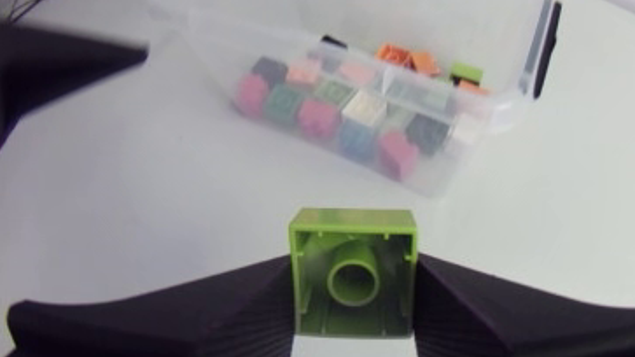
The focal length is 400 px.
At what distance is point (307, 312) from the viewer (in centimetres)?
10.2

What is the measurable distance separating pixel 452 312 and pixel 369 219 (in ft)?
0.132

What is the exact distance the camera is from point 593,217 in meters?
0.303

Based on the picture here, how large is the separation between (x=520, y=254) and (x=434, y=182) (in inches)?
3.95

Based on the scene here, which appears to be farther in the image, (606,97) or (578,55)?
(578,55)

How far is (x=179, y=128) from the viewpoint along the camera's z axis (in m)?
0.427

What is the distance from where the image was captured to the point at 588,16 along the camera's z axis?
0.413m

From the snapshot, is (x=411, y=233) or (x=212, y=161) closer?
(x=411, y=233)

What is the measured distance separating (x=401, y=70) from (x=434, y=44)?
0.212 metres

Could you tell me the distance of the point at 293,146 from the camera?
392 mm

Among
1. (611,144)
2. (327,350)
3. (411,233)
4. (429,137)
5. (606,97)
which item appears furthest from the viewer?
(606,97)

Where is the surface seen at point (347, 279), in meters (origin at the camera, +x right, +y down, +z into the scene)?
(0.007, 0.026, 0.102)

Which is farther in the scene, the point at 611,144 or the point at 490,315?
the point at 611,144

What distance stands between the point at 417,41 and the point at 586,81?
20.8 centimetres

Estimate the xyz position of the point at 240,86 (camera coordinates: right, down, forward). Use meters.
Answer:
(-0.069, -0.080, 0.342)

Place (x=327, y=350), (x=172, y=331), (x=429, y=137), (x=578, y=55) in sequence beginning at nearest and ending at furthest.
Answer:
(x=172, y=331), (x=429, y=137), (x=327, y=350), (x=578, y=55)

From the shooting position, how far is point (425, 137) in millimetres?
256

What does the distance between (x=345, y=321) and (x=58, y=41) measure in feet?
0.493

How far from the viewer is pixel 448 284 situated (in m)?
0.069

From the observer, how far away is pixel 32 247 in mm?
393

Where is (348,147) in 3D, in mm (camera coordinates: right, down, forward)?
(27, -26, 344)

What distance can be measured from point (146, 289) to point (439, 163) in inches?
11.37

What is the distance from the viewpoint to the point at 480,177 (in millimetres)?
344
